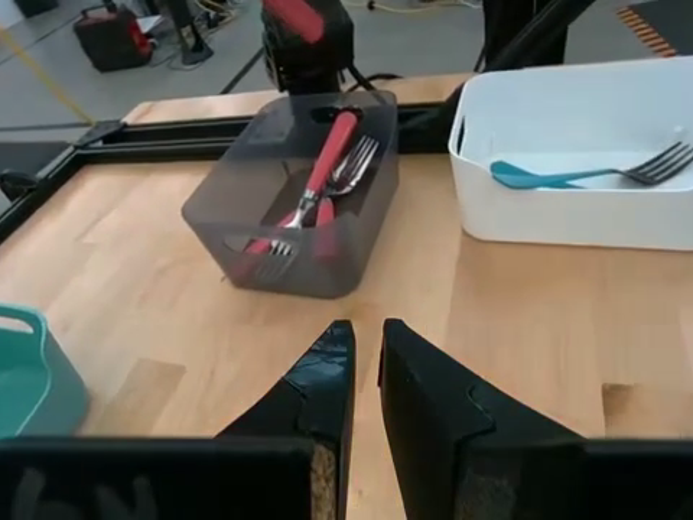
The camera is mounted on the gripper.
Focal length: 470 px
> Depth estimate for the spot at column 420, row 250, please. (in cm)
Depth: 39.9 cm.
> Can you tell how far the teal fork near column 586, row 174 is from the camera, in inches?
I'd estimate 15.2 in.
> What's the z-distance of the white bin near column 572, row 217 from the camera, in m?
About 0.344 m.
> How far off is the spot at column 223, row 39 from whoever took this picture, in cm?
Somewhere near 369.3 cm.
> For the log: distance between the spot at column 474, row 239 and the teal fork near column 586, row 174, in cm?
Somewhere around 10.1 cm.
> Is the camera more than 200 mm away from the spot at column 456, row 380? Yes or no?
no
